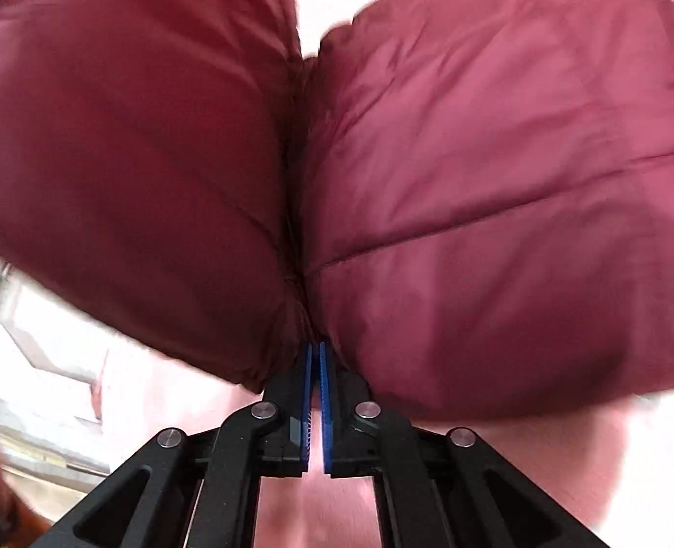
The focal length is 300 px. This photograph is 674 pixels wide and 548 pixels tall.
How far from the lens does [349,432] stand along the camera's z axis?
72 mm

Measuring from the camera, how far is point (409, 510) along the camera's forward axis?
0.157 ft

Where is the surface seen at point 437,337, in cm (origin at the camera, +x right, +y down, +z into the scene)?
(3.1, 1.9, 8.8)

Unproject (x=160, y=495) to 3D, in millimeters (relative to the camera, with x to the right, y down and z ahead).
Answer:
(-37, 48, 44)

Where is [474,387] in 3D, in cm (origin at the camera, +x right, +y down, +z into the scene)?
(4.3, 3.5, 8.3)

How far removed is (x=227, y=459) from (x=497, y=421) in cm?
8.2

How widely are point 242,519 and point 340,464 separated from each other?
0.029m

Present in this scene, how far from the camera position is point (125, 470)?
0.156 ft

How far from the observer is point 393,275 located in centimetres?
9.5

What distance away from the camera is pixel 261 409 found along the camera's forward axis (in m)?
0.074

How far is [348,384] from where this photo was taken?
8.9 centimetres

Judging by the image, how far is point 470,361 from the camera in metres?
0.083

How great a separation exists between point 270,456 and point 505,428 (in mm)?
75

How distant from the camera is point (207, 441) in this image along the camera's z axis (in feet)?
0.216

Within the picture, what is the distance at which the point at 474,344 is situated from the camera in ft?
0.267

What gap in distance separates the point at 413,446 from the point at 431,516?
20 millimetres

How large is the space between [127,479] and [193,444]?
0.072 feet
